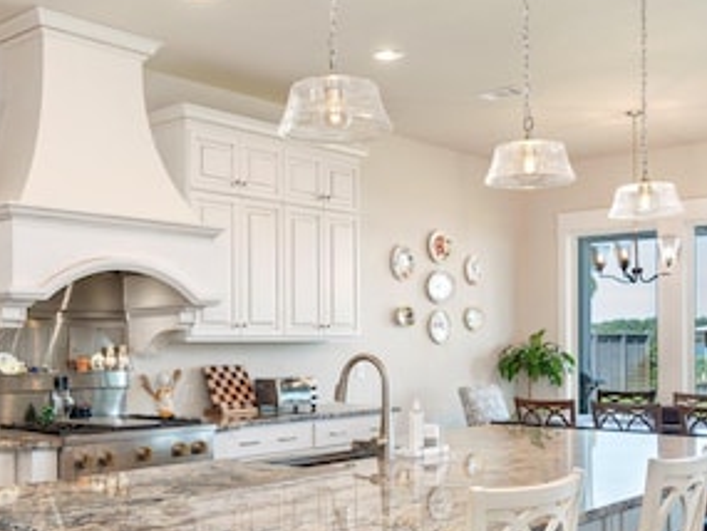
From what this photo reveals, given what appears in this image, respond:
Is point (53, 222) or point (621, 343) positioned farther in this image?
point (621, 343)

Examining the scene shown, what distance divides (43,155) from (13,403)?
126 centimetres

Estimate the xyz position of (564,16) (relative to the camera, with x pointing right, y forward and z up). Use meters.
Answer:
(1.02, 4.73, 1.20)

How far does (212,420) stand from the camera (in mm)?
5227

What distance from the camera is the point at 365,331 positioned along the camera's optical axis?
22.5 ft

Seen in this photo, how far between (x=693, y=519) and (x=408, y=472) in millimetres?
910

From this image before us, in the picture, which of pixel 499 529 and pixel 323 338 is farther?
pixel 323 338

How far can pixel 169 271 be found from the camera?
4794mm

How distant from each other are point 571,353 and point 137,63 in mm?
4808

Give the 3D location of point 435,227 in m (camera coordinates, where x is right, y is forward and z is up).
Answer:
(0.64, 7.56, 0.29)

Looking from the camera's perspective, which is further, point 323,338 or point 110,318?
point 323,338

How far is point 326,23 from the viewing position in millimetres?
4813

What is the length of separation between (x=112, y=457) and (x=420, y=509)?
227 centimetres

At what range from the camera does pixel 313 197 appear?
6028 mm

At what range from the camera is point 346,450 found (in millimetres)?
5712

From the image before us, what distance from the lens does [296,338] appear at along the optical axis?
5928mm

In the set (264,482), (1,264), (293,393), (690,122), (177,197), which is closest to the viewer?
(264,482)

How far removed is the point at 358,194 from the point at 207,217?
4.61 ft

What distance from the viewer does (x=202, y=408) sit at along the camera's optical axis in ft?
18.6

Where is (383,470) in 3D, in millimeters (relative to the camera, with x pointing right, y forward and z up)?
(98, 3115, -688)

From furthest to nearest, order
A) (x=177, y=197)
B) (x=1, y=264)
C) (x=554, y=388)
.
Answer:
(x=554, y=388)
(x=177, y=197)
(x=1, y=264)

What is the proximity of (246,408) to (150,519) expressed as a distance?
11.4 feet

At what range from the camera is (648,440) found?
4.28 meters
